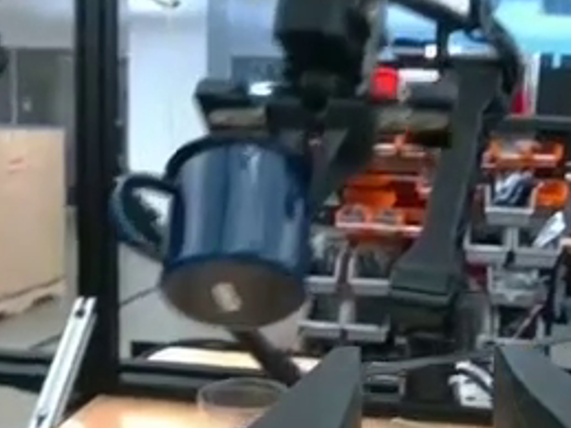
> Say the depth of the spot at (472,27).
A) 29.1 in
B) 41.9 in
A
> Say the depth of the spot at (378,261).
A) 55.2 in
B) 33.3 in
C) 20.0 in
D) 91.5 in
D
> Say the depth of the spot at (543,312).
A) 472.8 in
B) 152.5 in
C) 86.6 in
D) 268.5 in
C
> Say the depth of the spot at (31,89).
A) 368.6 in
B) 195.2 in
B
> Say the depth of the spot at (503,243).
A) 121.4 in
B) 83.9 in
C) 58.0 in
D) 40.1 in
B
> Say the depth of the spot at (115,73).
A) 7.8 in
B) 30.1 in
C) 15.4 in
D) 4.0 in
B
